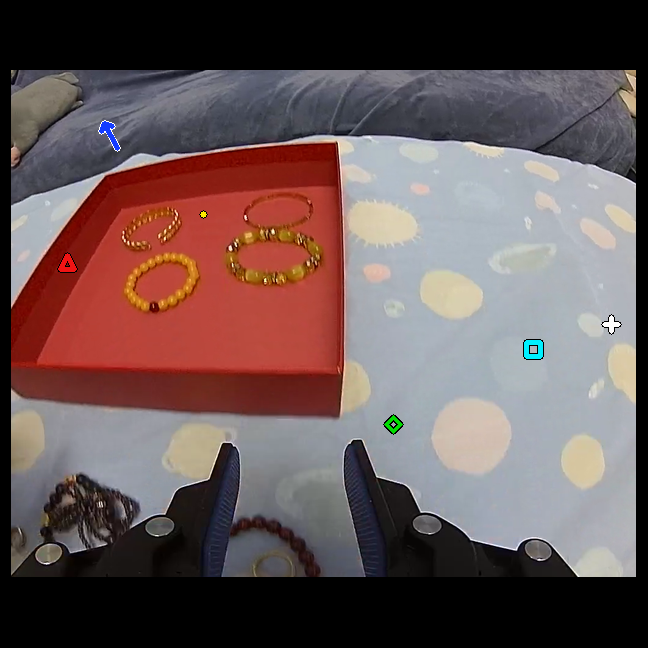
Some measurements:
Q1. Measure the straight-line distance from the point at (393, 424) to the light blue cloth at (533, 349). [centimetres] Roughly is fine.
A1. 11 centimetres

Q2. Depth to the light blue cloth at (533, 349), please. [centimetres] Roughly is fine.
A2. 23 centimetres

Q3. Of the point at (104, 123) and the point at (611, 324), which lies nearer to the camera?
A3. the point at (611, 324)

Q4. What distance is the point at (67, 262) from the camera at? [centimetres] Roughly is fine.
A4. 28 centimetres

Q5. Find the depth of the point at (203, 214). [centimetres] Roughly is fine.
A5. 34 centimetres

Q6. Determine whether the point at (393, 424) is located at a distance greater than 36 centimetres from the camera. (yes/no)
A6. no

